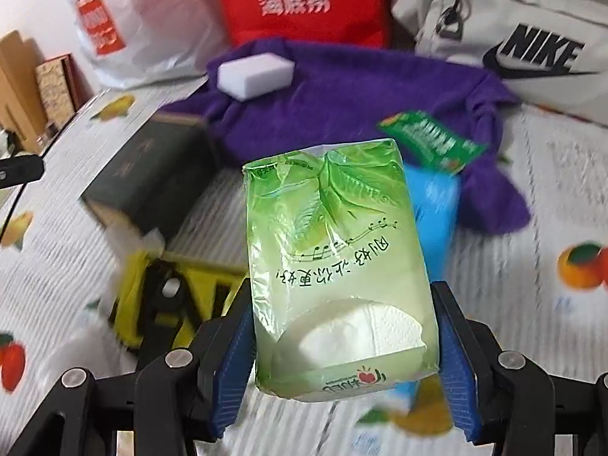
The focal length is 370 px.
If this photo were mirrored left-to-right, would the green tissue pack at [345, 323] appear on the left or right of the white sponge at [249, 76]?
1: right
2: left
2
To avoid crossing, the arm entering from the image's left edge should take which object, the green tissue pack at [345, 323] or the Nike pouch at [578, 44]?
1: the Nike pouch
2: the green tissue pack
2
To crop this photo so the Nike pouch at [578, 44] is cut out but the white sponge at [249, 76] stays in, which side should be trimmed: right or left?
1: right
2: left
1
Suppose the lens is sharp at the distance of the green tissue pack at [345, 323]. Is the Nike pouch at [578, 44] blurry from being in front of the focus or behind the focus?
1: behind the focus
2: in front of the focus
1
